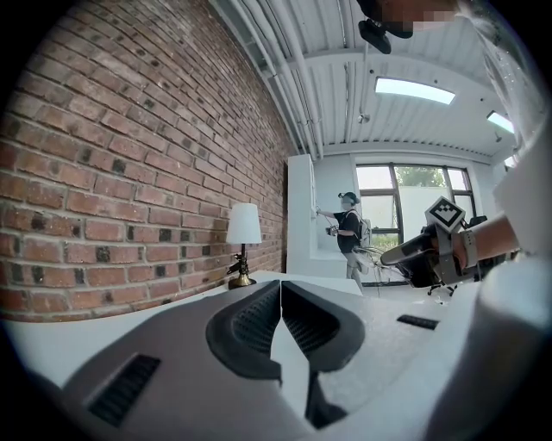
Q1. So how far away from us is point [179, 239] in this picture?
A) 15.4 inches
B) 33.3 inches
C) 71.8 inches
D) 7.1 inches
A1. A)

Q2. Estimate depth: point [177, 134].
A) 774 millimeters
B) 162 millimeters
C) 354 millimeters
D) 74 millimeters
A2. C)

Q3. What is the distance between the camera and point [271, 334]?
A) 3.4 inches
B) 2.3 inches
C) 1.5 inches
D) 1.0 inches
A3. A)

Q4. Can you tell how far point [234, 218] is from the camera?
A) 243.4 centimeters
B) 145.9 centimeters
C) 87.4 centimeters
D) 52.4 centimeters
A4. D)

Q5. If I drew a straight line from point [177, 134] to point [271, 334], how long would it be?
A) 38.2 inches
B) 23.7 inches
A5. B)

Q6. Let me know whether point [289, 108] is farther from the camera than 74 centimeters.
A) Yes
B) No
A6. A)

